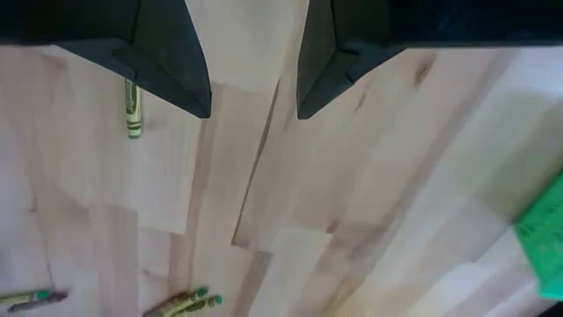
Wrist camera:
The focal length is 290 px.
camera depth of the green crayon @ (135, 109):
19 cm
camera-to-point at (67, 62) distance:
18 cm
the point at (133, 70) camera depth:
7 cm
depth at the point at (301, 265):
29 cm
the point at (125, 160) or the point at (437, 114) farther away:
the point at (125, 160)
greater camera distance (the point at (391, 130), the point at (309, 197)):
the point at (309, 197)
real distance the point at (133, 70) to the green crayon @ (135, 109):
14 cm
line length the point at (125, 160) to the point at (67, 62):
8 cm
